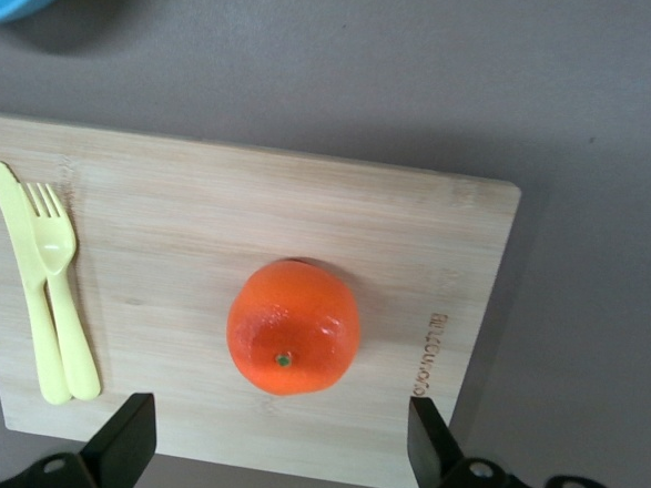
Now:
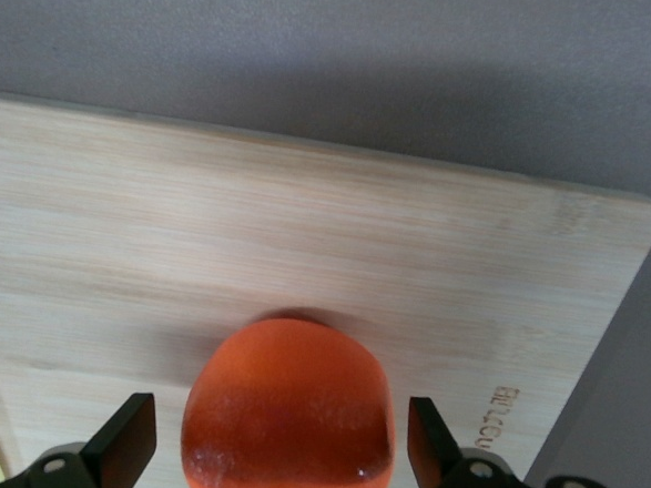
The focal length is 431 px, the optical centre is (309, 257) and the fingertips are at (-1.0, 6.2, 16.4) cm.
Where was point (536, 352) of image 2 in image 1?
[454, 287]
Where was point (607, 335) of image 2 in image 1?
[500, 274]
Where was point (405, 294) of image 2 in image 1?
[365, 247]
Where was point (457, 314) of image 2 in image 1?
[399, 260]
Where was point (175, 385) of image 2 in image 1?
[218, 315]
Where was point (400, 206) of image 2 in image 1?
[358, 190]
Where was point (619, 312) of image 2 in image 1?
[505, 257]
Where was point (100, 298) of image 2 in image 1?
[175, 254]
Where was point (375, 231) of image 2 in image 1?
[344, 206]
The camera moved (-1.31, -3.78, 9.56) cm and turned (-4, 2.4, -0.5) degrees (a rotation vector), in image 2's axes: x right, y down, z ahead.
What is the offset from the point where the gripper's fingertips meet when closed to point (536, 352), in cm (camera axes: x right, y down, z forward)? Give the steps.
Same point in image 1: (454, 287)
Lens distortion: small
Without the rotation = (454, 287) rotated by (4, -2.4, 0.5) degrees = (434, 258)
Shift in x = 434 - 536 = -102 px
Pixels from centre = 434 - 309 = 125 px
Depth = (focal length * move right - pixels from centre * move ahead) / shift = (431 * (-1.31) - 125 * 9.56) / (-102) = (-564.61 - 1195) / (-102) = -1759.61 / (-102) = 17.3 cm
Right of the camera = (x - centre x) * depth / focal length = (536 - 309) * 17.3 / 431 = 9.1 cm
Down from the camera = (y - centre y) * depth / focal length = (352 - 257) * 17.3 / 431 = 3.8 cm
From the fingertips = (right, down, depth) - fingertips = (9.1, 3.8, 17.3) - (-1.0, 6.2, 16.4) = (10.1, -2.4, 0.9) cm
Between the fingers? no
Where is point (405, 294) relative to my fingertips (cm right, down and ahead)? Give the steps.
Same point in image 1: (365, 247)
Lens distortion: small
Without the rotation = (365, 247) rotated by (4, -2.4, 0.5) degrees = (347, 217)
Shift in y = 217 - 294 = -77 px
Pixels from centre = 217 - 257 = -40 px
Depth = (focal length * move down - pixels from centre * move ahead) / shift = (431 * (-3.78) - (-40) * 9.56) / (-77) = (-1629.18 - (-382.4)) / (-77) = -1246.78 / (-77) = 16.2 cm
Right of the camera = (x - centre x) * depth / focal length = (405 - 309) * 16.2 / 431 = 3.6 cm
Down from the camera = (y - centre y) * depth / focal length = (294 - 257) * 16.2 / 431 = 1.4 cm
From the fingertips = (right, down, depth) - fingertips = (3.6, 1.4, 16.2) - (-1.0, 6.2, 16.4) = (4.6, -4.8, -0.2) cm
Between the fingers? no
